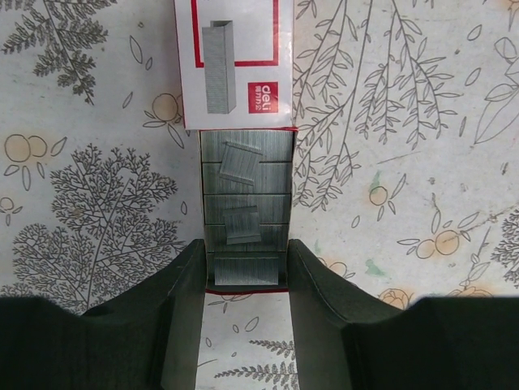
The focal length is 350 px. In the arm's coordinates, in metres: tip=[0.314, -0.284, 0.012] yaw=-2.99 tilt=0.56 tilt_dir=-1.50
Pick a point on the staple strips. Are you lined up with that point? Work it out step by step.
Staple strips: pixel (240, 167)
Going straight down, the gripper lands at: (249, 242)
Gap right in the picture ≈ -0.004 m
Gap up in the picture ≈ 0.035 m
Picture right, in the arm's axes = (cos(yaw), sin(yaw)) = (cos(-2.99), sin(-2.99)) = (-0.989, -0.151)
Picture up, in the arm's axes = (-sin(yaw), cos(yaw)) = (0.151, -0.989)
Move = gap right × picture right + gap up × picture up = -0.004 × (-0.989, -0.151) + 0.035 × (0.151, -0.989) = (0.009, -0.034) m
Target = tip + move = (0.314, -0.284) + (0.009, -0.034) = (0.323, -0.318) m
Length of the move = √(0.009² + (-0.034)²) = 0.035 m
Lined up (within 0.02 m)? 0.035 ≥ 0.02, so no
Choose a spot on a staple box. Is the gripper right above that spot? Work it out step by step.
Staple box: pixel (233, 56)
Going straight down, the gripper lands at: (249, 242)
Gap right in the picture ≈ -0.005 m
Gap up in the picture ≈ 0.073 m
Picture right, in the arm's axes = (cos(yaw), sin(yaw)) = (cos(-2.99), sin(-2.99)) = (-0.989, -0.151)
Picture up, in the arm's axes = (-sin(yaw), cos(yaw)) = (0.151, -0.989)
Move = gap right × picture right + gap up × picture up = -0.005 × (-0.989, -0.151) + 0.073 × (0.151, -0.989) = (0.016, -0.071) m
Target = tip + move = (0.314, -0.284) + (0.016, -0.071) = (0.330, -0.355) m
Length of the move = √(0.016² + (-0.071)²) = 0.073 m
Lined up (within 0.02 m)? 0.073 ≥ 0.02, so no
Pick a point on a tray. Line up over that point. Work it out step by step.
Tray: pixel (208, 196)
Going straight down, the gripper lands at: (249, 242)
Gap right in the picture ≈ -0.015 m
Gap up in the picture ≈ 0.025 m
Picture right, in the arm's axes = (cos(yaw), sin(yaw)) = (cos(-2.99), sin(-2.99)) = (-0.989, -0.151)
Picture up, in the arm's axes = (-sin(yaw), cos(yaw)) = (0.151, -0.989)
Move = gap right × picture right + gap up × picture up = -0.015 × (-0.989, -0.151) + 0.025 × (0.151, -0.989) = (0.019, -0.022) m
Target = tip + move = (0.314, -0.284) + (0.019, -0.022) = (0.333, -0.306) m
Length of the move = √(0.019² + (-0.022)²) = 0.029 m
Lined up to begin with (within 0.02 m)? 0.029 ≥ 0.02, so no
